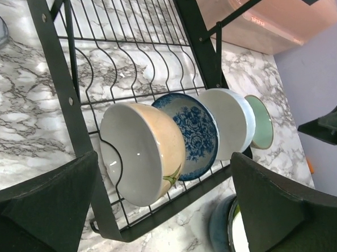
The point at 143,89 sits 37 cm from the camera.
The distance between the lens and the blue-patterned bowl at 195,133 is 33 cm.
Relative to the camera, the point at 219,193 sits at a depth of 42 cm.
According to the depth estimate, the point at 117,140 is 28 cm from the camera.
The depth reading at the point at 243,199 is 12 cm.
